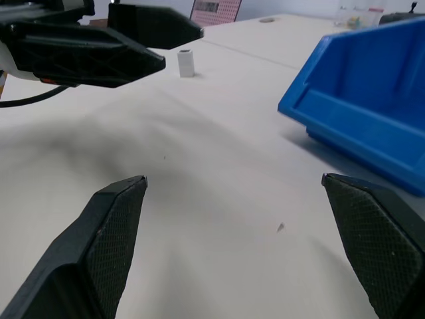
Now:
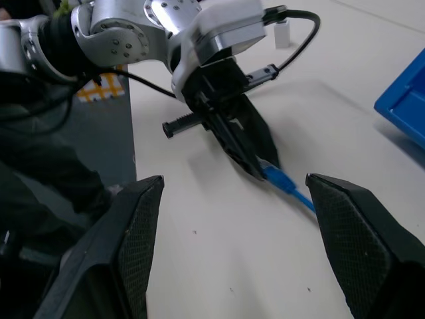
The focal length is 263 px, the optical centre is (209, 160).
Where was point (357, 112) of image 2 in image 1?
[262, 124]
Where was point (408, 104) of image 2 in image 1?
[309, 99]
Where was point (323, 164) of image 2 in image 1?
[233, 170]
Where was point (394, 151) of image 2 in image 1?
[303, 154]
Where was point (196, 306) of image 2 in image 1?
out of view
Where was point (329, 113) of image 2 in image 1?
[235, 125]
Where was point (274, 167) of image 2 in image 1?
moved
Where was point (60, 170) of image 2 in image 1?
out of view
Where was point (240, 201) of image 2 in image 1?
hidden
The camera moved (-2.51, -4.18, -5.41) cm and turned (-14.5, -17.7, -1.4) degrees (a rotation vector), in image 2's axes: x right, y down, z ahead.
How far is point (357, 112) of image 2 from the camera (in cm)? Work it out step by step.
Match in image 1: (262, 124)
Lens distortion: small
Corrected for the turn = (262, 124) rotated by (14.5, 17.7, 1.4) degrees = (366, 45)
Shift in y = 45 - 112 = -67 px
Pixels from centre = 45 - 160 = -115 px
Depth = (focal length * move down - pixels from centre * move ahead) / shift = (263 * (-4.18) - (-115) * (-5.41)) / (-67) = (-1099.34 - 622.15) / (-67) = -1721.49 / (-67) = 25.7 cm
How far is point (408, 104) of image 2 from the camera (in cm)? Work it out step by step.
Match in image 1: (309, 99)
Lens distortion: small
Corrected for the turn = (309, 99) rotated by (14.5, 17.7, 1.4) degrees = (441, 5)
Shift in y = 5 - 104 = -99 px
Pixels from centre = 5 - 160 = -155 px
Depth = (focal length * move down - pixels from centre * move ahead) / shift = (263 * (-4.18) - (-155) * (-5.41)) / (-99) = (-1099.34 - 838.55) / (-99) = -1937.89 / (-99) = 19.6 cm
